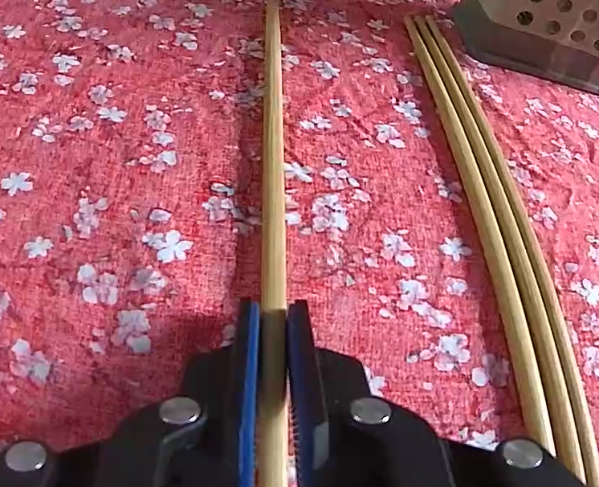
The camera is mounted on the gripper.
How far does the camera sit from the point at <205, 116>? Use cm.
16.7
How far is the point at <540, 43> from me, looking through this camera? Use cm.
21.8
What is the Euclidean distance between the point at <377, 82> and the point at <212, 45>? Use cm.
7.1
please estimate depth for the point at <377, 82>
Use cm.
19.8
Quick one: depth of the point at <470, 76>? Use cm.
21.6
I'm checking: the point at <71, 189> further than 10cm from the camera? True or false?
true
